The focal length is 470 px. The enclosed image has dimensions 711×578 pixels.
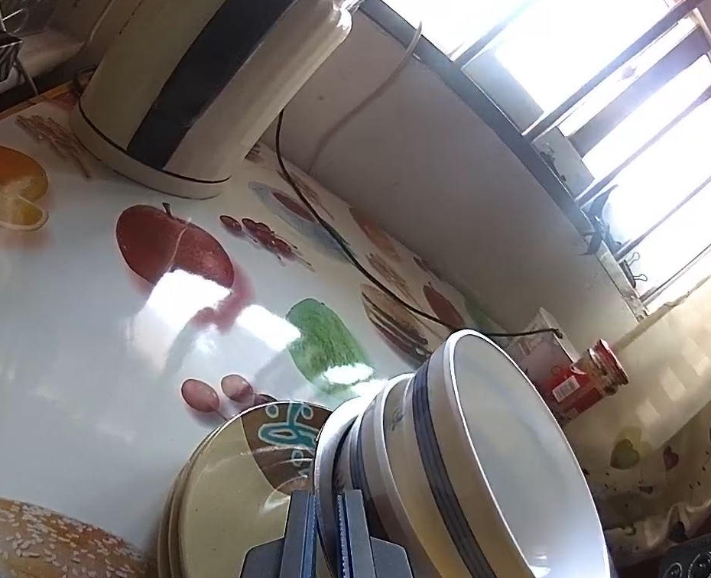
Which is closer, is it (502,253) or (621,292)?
(502,253)

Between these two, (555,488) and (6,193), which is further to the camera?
(6,193)

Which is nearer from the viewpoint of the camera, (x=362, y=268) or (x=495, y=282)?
(x=362, y=268)

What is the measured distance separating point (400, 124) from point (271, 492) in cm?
49.2

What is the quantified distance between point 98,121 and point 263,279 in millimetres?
166

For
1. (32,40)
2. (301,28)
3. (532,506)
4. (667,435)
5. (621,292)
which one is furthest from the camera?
(621,292)

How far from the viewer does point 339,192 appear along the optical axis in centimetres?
60.0

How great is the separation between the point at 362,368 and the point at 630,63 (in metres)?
0.580

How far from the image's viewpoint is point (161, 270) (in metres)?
0.252

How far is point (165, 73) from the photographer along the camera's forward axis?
261 millimetres

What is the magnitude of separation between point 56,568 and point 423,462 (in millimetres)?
123

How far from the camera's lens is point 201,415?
0.202m

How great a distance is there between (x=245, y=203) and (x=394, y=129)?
25.5cm

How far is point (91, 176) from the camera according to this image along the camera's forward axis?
26.5 centimetres

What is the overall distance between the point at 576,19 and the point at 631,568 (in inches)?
36.04

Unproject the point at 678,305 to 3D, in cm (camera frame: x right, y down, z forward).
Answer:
(53.4, -0.2, 64.7)

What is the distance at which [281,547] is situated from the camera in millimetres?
87

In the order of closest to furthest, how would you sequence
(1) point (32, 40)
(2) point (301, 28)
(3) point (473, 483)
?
(3) point (473, 483)
(2) point (301, 28)
(1) point (32, 40)

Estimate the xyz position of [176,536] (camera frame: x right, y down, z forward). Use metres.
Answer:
(-0.056, 0.075, 0.123)

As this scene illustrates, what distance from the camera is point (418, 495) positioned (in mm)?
104

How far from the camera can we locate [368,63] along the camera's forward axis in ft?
1.677

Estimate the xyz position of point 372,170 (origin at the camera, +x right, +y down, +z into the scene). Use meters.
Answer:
(0.023, -0.153, 0.590)

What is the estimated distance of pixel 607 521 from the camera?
0.668m
